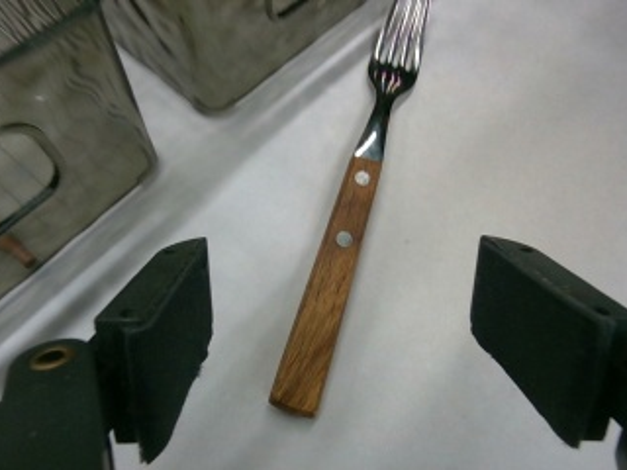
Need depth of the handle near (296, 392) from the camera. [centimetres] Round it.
14
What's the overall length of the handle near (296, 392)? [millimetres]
98
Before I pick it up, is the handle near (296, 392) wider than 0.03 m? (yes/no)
No
